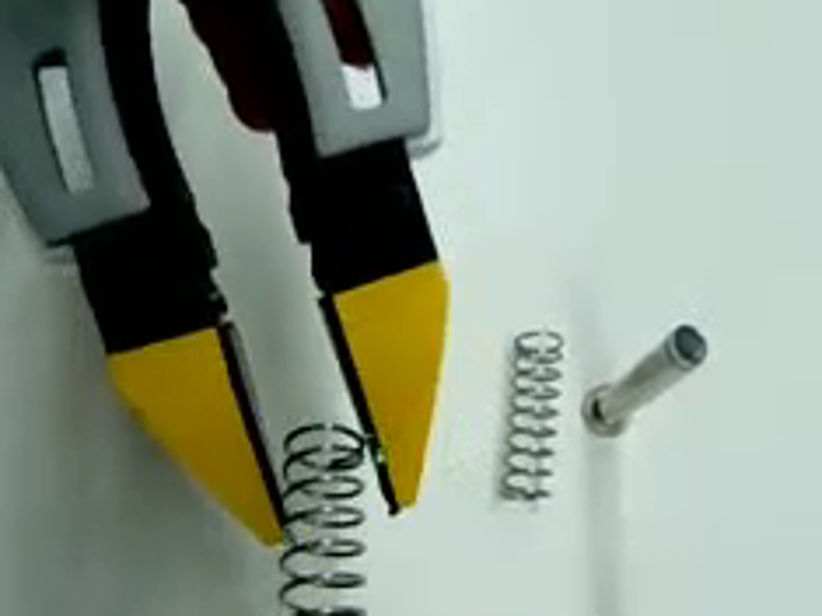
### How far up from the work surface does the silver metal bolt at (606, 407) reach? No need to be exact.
about 58 mm

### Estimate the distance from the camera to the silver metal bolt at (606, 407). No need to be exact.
about 209 mm

